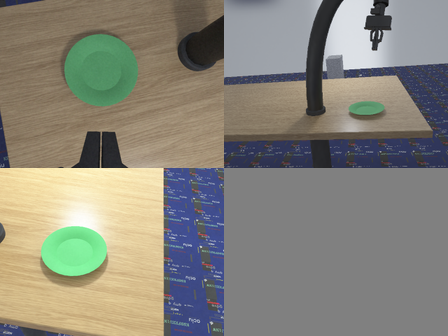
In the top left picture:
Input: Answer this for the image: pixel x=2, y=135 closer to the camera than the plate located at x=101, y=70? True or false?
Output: False
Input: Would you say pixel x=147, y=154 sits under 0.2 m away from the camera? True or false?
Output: False
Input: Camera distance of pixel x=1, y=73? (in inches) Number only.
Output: 15.0
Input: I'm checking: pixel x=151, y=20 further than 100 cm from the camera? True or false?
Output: False
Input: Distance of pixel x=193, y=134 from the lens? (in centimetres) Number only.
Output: 42.0
